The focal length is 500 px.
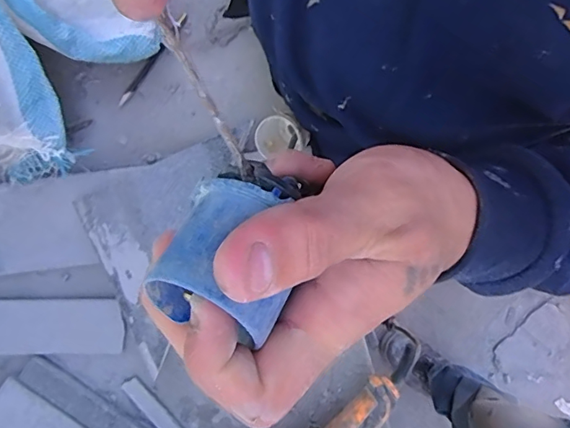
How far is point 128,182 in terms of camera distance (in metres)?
0.50

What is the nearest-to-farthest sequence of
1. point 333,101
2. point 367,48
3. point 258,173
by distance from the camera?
point 258,173
point 367,48
point 333,101

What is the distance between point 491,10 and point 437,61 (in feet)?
0.21

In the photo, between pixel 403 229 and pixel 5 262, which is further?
pixel 5 262

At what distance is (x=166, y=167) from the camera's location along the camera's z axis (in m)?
0.50

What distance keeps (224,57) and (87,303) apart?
0.996 ft

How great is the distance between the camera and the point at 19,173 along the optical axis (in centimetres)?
47.5

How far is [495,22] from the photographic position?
21.1cm

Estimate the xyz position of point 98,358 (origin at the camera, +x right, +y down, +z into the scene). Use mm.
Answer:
(-195, 151, 515)

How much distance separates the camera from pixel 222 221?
0.15 meters

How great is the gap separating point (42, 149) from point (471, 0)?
0.38 m

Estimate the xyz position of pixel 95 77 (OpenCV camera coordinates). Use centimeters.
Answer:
(-20.7, -15.0, 54.0)

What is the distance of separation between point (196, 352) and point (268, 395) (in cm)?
2.5

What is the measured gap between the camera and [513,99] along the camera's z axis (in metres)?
0.28

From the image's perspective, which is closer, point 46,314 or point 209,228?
point 209,228

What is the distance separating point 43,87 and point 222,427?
0.38 m

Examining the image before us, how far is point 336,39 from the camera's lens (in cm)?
31.2

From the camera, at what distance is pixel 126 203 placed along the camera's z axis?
492 millimetres

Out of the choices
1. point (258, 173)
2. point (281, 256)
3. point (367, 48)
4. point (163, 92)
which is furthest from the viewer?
point (163, 92)

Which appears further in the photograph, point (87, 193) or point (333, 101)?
point (87, 193)

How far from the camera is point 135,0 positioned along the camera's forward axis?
138mm

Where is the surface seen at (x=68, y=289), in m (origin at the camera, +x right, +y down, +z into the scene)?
(-0.227, 0.080, 0.517)

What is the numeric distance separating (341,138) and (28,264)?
1.121ft
